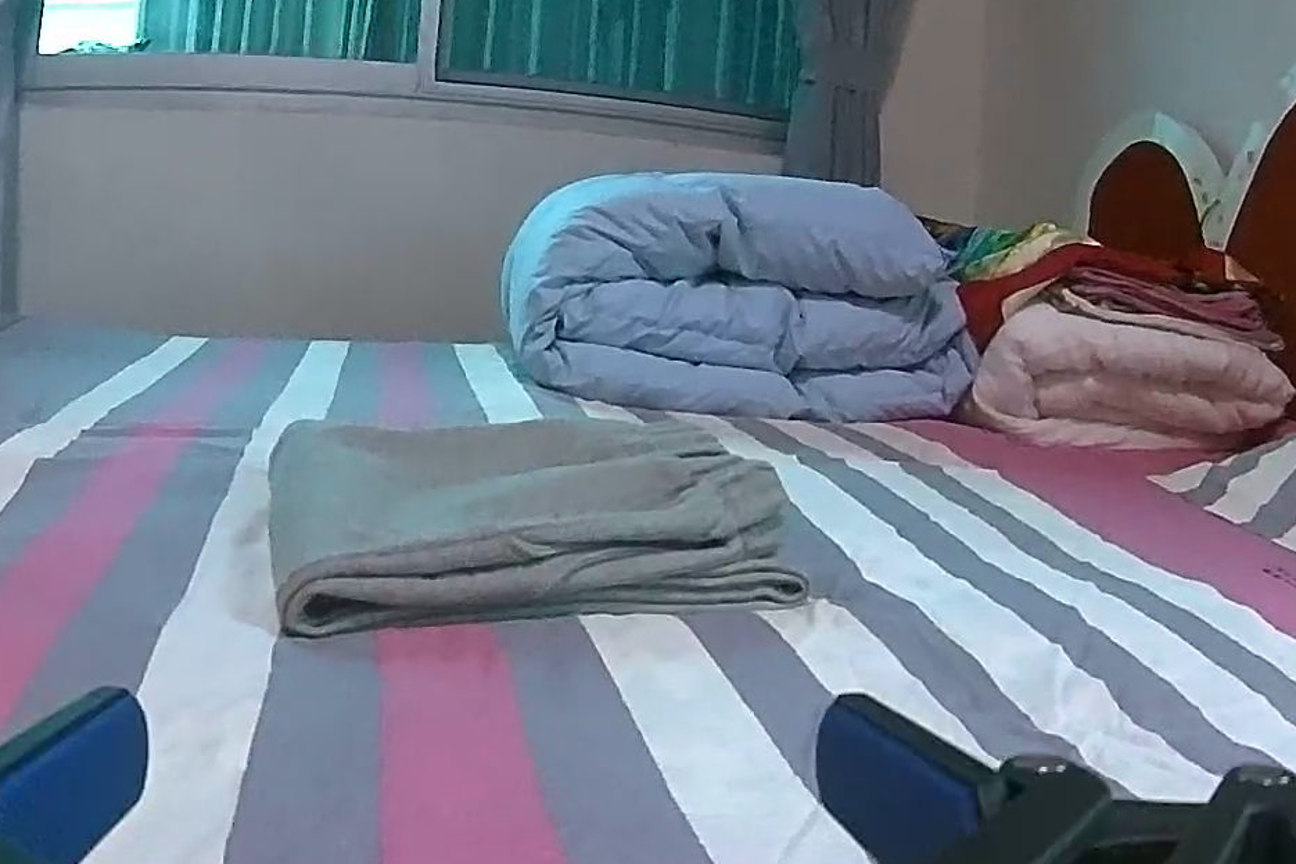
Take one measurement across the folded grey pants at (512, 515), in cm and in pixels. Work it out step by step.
Physical size ≈ 28.7 cm
Edges: (267, 533), (786, 497)
Size in the image = √((786 - 267)² + (533 - 497)²) = 520 px
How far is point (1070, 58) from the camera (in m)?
1.690
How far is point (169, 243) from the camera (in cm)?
184.6
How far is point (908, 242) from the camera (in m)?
1.081
